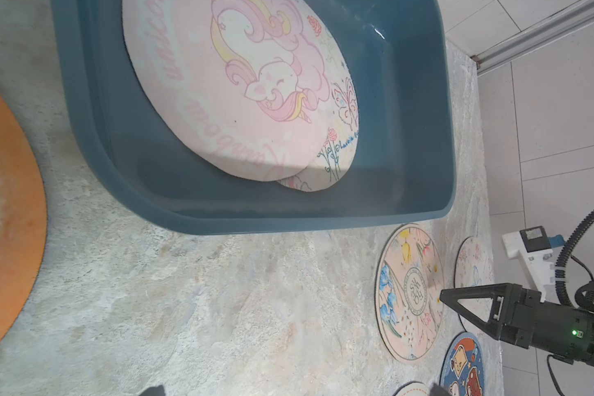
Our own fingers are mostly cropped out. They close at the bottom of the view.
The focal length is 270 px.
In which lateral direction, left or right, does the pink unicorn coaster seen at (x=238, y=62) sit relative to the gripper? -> The answer is left.
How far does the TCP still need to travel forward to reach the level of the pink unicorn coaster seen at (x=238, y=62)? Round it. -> Something like 18 cm.
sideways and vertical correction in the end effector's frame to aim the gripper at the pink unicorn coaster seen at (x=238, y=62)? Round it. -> Move 5 cm left and 10 cm up.
